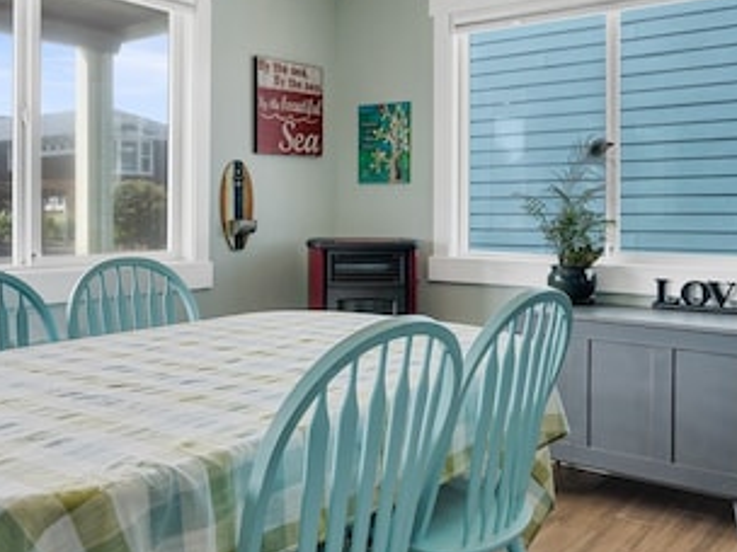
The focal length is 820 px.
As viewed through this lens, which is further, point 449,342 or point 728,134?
point 728,134

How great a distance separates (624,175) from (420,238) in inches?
40.1

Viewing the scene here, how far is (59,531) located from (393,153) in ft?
10.9

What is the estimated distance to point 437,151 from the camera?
13.4 feet

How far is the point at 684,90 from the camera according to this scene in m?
3.57

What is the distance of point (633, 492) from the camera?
11.6 feet

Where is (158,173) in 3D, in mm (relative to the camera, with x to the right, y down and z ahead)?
(-944, -464, 3582)

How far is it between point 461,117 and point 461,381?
2.74 m

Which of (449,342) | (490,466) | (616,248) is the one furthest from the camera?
(616,248)

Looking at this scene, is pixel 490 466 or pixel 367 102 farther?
pixel 367 102

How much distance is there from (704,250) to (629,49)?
3.05ft

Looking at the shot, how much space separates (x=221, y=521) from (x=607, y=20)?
313 cm

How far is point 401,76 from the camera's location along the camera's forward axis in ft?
13.7

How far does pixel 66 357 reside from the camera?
1984 mm

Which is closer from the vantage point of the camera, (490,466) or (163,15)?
(490,466)

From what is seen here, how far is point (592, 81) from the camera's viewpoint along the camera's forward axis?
377 centimetres

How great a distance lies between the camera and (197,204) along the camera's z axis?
3626 mm

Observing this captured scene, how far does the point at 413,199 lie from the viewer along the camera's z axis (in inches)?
166

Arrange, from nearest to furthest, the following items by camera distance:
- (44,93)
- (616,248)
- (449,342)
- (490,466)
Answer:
(449,342), (490,466), (44,93), (616,248)

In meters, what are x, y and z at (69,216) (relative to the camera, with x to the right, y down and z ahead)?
(-1.20, -0.24, 3.18)

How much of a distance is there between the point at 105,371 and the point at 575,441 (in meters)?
2.10

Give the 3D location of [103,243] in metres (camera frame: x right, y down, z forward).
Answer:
(-1.11, -0.14, 3.34)

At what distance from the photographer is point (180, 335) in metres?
2.33
